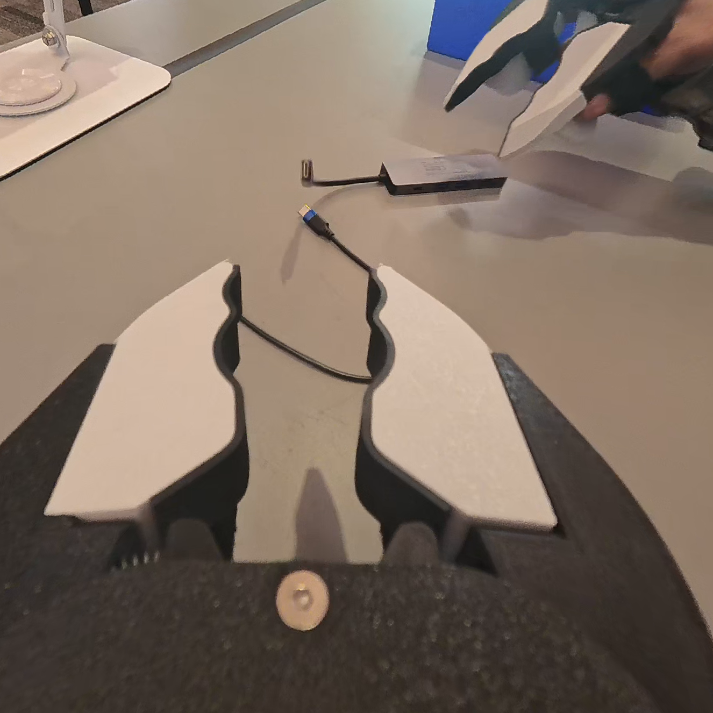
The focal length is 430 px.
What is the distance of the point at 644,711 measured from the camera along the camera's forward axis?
2.00 inches

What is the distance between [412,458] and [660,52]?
33.5 cm

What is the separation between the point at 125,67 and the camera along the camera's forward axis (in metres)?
0.371

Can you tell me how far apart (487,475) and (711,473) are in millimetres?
240

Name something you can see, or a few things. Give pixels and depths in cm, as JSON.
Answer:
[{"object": "hub", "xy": [444, 171], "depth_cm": 34.3}, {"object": "loose plug", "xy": [313, 219], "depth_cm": 29.3}, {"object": "dark groove", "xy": [254, 26], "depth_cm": 46.7}]

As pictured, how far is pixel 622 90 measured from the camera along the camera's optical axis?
288 millimetres

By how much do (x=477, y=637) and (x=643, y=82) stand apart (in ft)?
1.190

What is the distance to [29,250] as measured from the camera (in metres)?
0.248

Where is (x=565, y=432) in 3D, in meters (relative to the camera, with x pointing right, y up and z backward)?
(0.035, -0.012, -0.083)

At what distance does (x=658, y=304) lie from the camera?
0.314 m

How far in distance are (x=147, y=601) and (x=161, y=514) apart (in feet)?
0.048

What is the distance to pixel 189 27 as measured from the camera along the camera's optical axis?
44.1cm

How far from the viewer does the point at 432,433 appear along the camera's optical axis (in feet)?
0.258

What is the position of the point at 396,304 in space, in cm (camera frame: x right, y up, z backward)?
(0.9, 1.4, -10.8)

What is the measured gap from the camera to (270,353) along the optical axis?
0.242 metres
